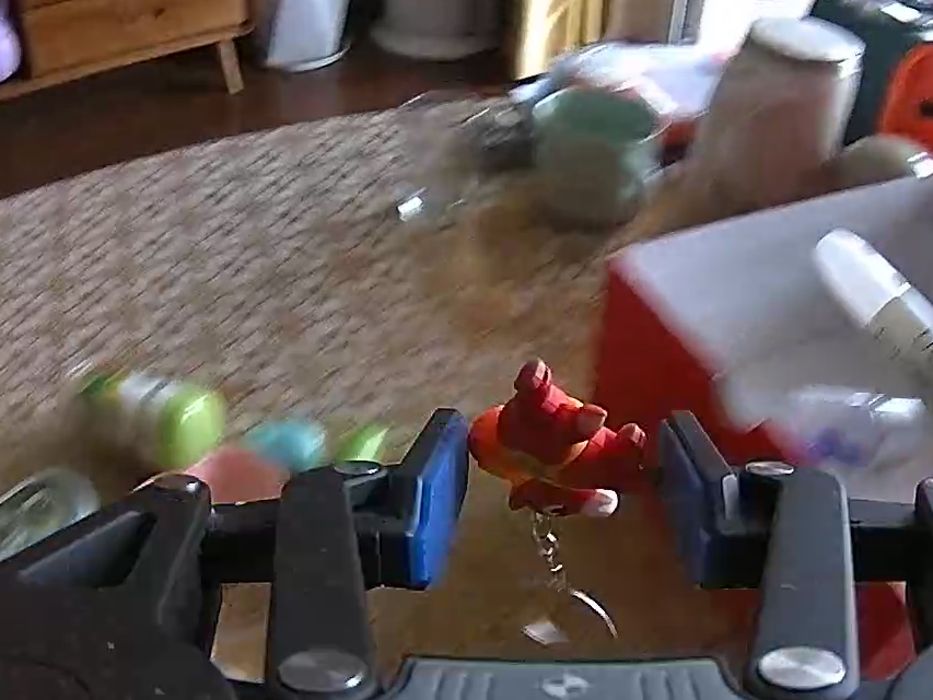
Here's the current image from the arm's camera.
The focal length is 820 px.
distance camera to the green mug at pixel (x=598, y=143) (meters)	0.535
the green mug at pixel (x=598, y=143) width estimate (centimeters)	8.6
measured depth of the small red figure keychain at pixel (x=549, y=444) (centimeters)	14.1
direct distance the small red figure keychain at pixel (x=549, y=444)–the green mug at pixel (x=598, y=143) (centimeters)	40.6
